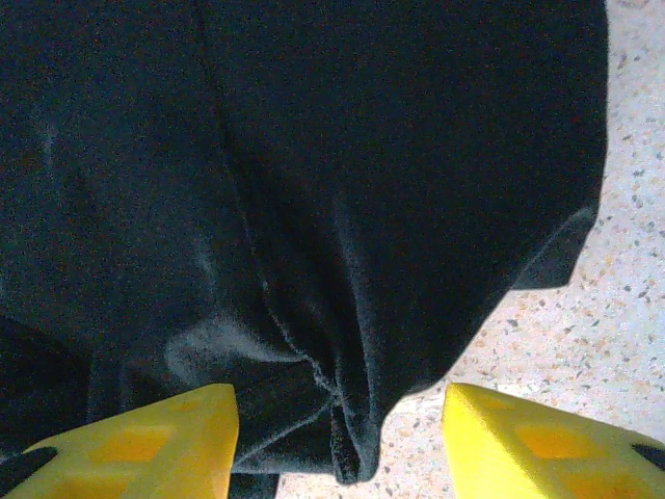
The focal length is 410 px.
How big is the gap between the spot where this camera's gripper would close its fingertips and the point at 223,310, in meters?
0.080

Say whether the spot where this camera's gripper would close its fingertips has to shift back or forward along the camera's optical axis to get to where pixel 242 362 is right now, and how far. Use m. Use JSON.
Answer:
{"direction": "forward", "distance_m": 0.067}

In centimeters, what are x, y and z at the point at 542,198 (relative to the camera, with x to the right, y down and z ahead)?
(7.9, -2.1, 15.2)

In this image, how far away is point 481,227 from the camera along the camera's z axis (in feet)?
0.512

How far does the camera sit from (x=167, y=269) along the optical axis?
17.2 centimetres

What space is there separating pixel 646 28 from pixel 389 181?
10.9 cm

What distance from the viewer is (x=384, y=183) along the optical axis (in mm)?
160

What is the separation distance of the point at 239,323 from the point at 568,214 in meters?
0.131

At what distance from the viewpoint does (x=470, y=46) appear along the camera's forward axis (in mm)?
155

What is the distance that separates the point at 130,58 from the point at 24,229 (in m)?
0.092

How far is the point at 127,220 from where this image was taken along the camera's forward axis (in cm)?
17.6

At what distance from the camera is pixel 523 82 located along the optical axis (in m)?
0.153

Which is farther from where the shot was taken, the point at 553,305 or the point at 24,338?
the point at 24,338

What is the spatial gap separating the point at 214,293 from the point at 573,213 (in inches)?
5.55

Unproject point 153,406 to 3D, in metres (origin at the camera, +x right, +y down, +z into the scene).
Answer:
(-0.035, 0.030, 0.078)

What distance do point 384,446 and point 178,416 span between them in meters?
0.123

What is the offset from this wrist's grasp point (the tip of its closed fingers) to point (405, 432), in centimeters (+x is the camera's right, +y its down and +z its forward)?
(2.9, 4.1, 7.9)

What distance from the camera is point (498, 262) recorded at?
15.5 centimetres

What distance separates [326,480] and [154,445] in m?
0.128

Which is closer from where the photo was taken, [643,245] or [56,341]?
[643,245]

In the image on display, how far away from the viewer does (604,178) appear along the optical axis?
0.154 m

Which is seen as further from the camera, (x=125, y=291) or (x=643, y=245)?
(x=125, y=291)

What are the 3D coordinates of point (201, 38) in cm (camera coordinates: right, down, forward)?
(-5.6, -9.0, 17.0)

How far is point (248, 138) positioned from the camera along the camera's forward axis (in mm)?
167

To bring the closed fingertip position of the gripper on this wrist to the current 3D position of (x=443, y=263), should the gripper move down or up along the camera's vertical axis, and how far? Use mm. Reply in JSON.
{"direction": "up", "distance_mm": 31}
